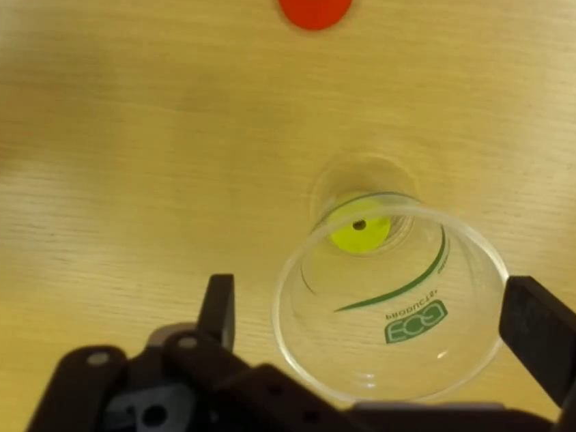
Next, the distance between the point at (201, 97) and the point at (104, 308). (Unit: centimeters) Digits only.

16.5

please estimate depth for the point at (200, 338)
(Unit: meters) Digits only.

0.115

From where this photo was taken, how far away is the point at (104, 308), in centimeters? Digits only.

34.2

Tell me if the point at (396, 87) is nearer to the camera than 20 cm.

no

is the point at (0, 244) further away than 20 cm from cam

yes

